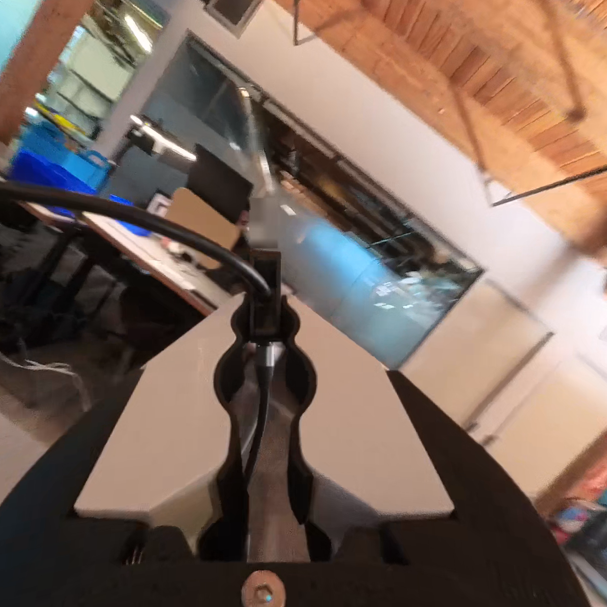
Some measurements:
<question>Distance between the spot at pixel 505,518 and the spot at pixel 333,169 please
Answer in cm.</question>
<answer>Close to 415.0 centimeters.</answer>
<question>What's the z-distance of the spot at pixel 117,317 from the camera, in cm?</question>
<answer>The camera is 311.9 centimeters from the spot at pixel 117,317.</answer>
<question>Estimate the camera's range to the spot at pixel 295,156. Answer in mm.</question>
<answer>Estimated at 3983 millimeters.</answer>
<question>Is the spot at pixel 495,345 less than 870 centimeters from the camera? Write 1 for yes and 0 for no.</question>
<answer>1</answer>
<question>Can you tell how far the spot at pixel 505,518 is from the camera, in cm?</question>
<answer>Approximately 6.4 centimeters.</answer>
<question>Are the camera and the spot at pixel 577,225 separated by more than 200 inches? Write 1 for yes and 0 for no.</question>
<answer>0</answer>
